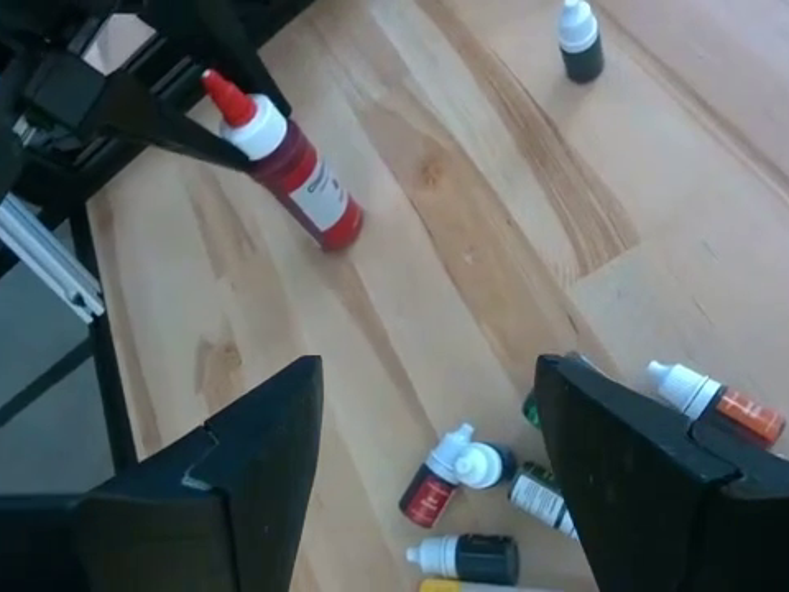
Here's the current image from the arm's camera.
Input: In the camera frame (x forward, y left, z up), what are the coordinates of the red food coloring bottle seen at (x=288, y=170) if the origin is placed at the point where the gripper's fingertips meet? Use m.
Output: (0.139, 0.058, 0.076)
